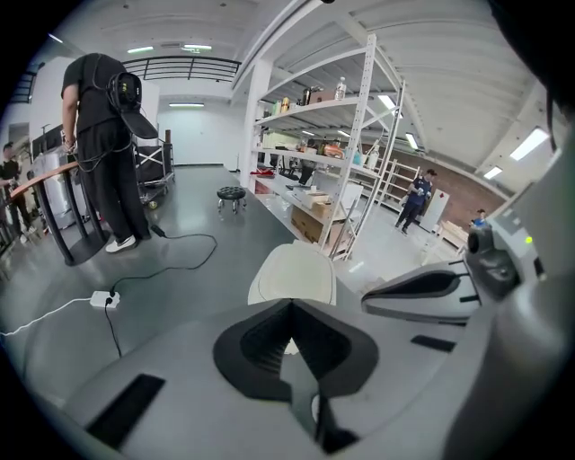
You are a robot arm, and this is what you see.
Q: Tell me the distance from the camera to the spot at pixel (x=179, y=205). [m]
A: Close to 1.40 m.
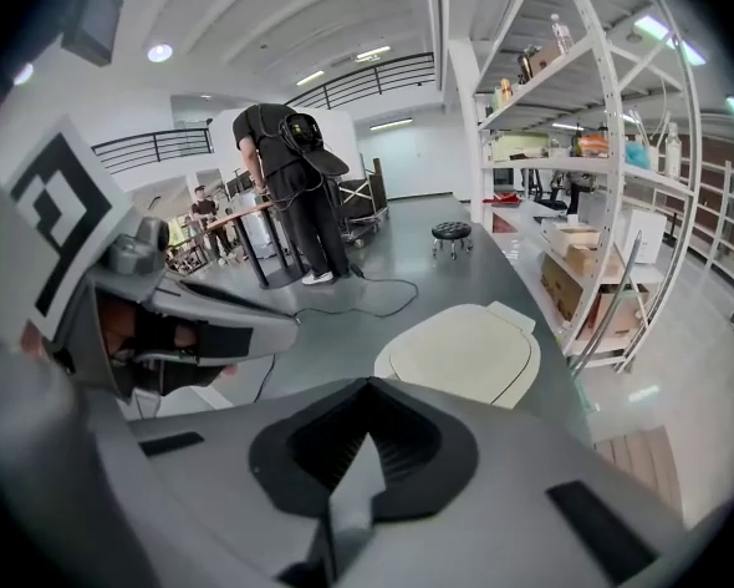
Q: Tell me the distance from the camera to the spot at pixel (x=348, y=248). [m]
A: Close to 2.14 m.
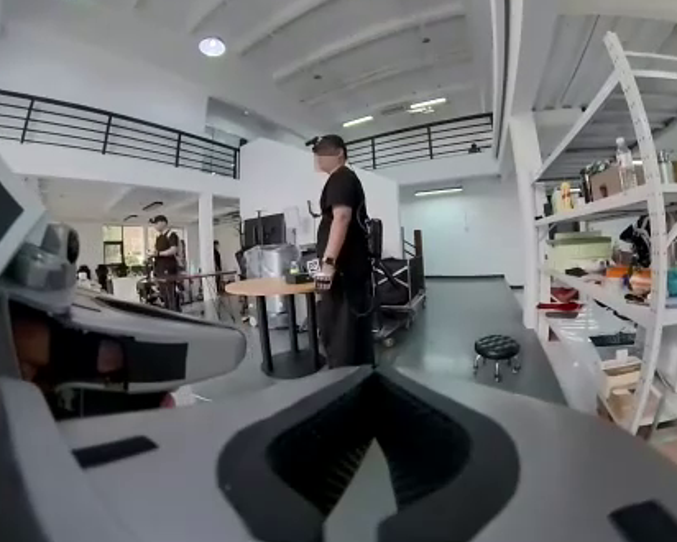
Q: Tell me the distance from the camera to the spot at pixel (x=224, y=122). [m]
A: Close to 6.12 m.
